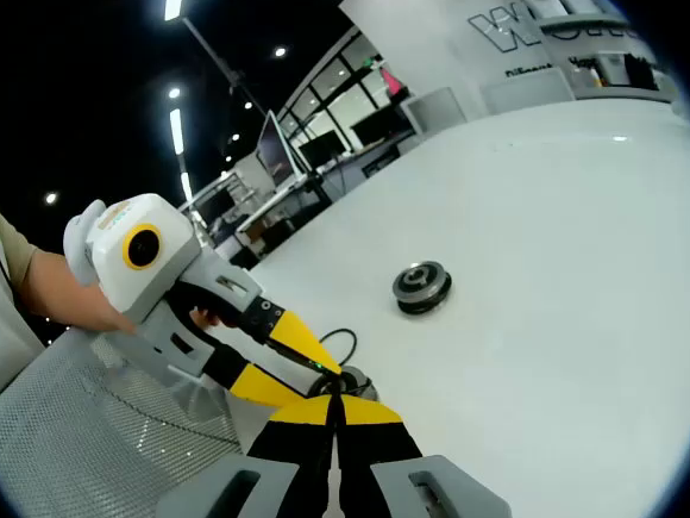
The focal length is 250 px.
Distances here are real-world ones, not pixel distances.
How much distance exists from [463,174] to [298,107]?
4.214m

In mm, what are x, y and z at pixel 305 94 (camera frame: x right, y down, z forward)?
(-611, -2671, 3414)

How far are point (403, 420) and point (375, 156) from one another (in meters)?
2.079

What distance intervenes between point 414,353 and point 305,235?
47.2cm

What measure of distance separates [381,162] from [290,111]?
8.873 ft

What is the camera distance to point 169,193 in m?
3.644

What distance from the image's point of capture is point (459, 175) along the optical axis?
0.372 m

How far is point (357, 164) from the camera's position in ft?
6.333

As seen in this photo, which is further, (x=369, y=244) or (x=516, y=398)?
(x=369, y=244)

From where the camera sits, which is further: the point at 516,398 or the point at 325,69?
the point at 325,69

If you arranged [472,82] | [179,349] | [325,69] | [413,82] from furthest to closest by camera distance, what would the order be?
[325,69] → [413,82] → [472,82] → [179,349]

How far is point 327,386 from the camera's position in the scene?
131 mm

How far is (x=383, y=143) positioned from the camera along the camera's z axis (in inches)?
77.05

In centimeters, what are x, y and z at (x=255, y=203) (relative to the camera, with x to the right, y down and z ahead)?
(-150.4, -95.5, 398.3)

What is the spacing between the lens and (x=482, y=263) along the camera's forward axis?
0.585 feet

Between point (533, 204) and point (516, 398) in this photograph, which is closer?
point (516, 398)

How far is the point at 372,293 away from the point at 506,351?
0.446ft

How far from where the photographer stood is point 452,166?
0.437m

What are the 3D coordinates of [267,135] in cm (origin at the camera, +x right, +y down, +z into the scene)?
(-26.5, -43.2, 76.8)

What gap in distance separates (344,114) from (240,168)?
7.053 feet

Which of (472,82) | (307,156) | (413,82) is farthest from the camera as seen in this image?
(307,156)

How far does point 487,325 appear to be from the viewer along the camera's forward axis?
0.131 meters

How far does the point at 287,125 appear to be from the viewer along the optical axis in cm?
399.9
